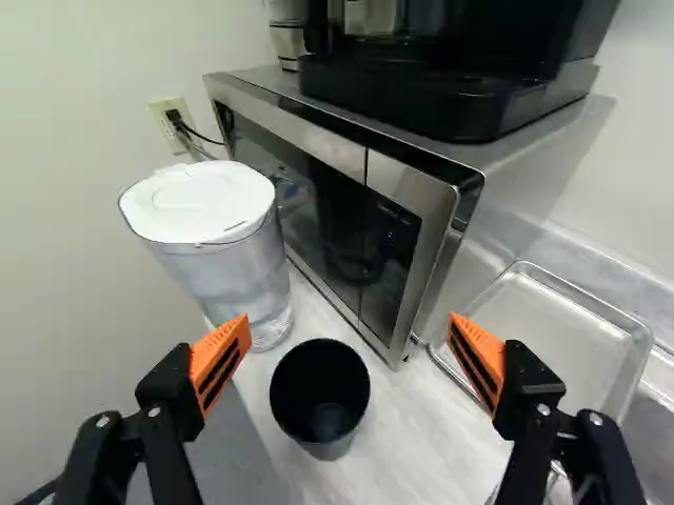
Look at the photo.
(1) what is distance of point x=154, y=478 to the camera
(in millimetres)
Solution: Its depth is about 80mm.
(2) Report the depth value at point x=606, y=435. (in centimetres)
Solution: 9.1cm, roughly.
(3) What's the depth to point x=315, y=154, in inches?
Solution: 10.3in or so.
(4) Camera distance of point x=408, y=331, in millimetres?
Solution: Depth: 286mm.
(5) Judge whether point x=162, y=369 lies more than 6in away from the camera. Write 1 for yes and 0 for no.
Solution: 0
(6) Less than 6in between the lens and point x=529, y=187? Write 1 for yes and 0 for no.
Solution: 0
